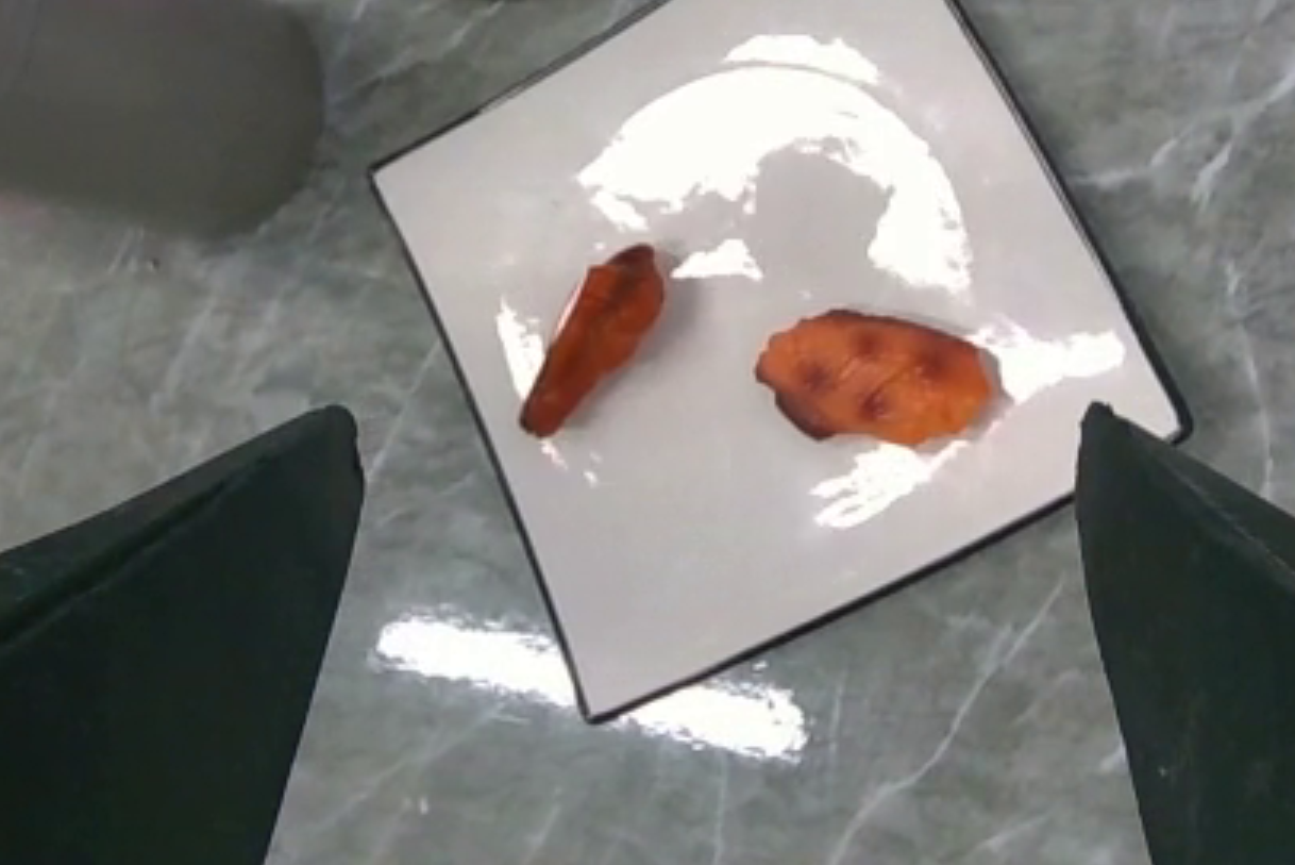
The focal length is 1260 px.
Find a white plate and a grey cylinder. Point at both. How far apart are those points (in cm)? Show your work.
White plate: pixel (805, 129), depth ≈ 42.2 cm
Grey cylinder: pixel (23, 52), depth ≈ 37.4 cm
Offset in the image plane ≈ 23.8 cm
Depth offset = 42.2 − 37.4 = 4.8 cm
Straight-line distance = √(offset in the image plane² + depth offset²) = √(23.8² + 4.8²) = 24.3 cm
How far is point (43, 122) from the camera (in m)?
0.394
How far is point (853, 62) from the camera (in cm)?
41.8
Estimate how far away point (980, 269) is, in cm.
39.6
